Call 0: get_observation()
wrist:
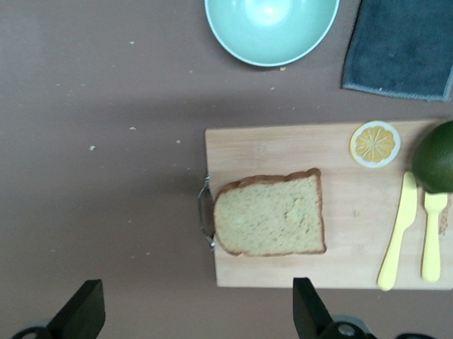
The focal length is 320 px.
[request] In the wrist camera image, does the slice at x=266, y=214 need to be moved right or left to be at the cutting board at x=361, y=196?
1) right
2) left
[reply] 1)
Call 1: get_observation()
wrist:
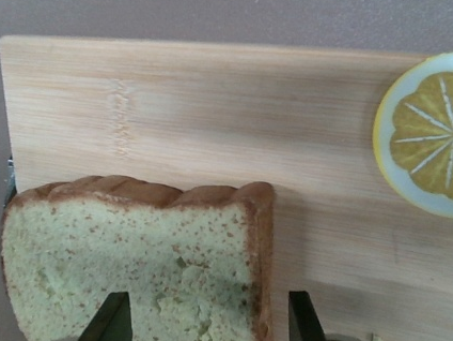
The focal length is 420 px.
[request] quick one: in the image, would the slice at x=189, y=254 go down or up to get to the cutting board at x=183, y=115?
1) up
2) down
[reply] 1)
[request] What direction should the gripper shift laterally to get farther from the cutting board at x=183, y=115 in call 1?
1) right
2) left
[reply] 1)
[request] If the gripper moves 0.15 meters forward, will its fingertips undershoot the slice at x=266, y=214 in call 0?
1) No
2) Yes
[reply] 2)
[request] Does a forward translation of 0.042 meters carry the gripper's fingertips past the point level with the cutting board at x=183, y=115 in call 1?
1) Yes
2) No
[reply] 1)
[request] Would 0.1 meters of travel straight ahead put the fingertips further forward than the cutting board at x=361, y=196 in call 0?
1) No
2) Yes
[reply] 1)
